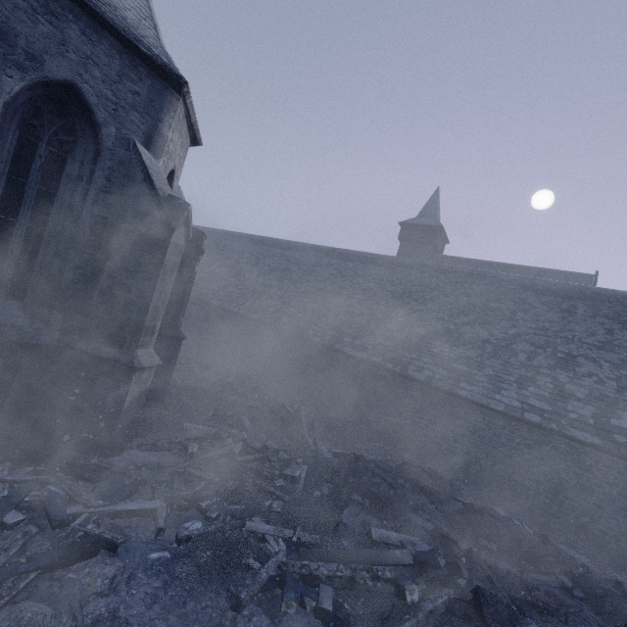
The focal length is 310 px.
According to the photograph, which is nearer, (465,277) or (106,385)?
(106,385)

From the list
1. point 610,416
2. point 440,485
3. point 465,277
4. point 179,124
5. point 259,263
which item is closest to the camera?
point 179,124

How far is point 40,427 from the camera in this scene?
18.8 ft

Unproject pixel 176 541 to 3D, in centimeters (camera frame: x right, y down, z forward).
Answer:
(-211, 352, 485)

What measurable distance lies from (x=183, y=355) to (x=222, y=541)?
38.7ft

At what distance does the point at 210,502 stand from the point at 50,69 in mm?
7461

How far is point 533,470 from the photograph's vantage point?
9805 millimetres

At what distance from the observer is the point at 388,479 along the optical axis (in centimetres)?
779

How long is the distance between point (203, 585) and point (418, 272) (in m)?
17.2

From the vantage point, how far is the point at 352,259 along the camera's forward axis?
21375mm

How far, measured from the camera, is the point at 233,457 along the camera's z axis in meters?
7.45

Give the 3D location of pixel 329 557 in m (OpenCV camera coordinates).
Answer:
(0.27, 4.08, 5.23)

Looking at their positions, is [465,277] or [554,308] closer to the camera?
[554,308]

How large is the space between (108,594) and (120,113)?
7.19m

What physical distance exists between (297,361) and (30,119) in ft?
39.7

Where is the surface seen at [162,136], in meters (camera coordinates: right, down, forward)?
(-2.97, -3.47, 6.15)

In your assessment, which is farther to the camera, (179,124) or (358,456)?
(358,456)

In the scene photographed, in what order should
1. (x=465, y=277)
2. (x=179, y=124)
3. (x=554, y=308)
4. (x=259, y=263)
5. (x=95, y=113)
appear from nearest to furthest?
1. (x=95, y=113)
2. (x=179, y=124)
3. (x=554, y=308)
4. (x=465, y=277)
5. (x=259, y=263)

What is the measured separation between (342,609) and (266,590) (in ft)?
3.68

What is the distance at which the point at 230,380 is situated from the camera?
13203 mm

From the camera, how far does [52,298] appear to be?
542cm

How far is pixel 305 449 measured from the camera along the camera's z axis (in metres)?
9.27

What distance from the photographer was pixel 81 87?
4.91 metres
